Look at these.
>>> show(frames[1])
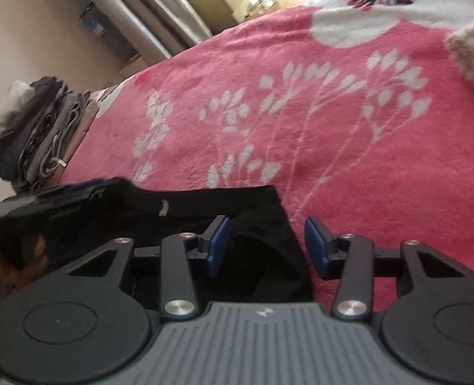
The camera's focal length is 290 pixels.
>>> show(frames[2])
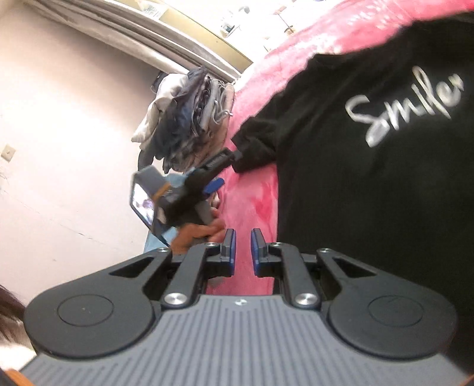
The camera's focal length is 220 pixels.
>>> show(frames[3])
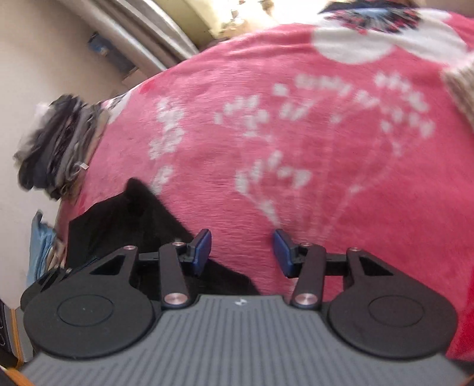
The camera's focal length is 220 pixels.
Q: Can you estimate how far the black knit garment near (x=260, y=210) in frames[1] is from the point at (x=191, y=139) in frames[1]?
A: Approximately 0.137 m.
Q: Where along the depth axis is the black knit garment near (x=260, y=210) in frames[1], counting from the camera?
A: Approximately 0.185 m.
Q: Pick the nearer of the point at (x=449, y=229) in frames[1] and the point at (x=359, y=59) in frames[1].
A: The point at (x=449, y=229) in frames[1].
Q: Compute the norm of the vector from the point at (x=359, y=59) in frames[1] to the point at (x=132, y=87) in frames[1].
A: Approximately 0.449 m.
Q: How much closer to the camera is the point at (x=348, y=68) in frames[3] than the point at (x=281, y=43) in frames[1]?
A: 0.105 m.
